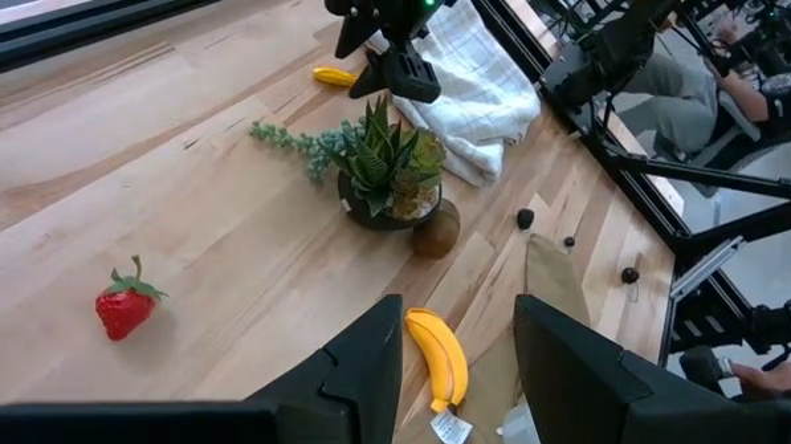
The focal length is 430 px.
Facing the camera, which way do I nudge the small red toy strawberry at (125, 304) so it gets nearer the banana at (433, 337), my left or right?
left
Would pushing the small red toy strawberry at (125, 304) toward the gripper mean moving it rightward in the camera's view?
yes
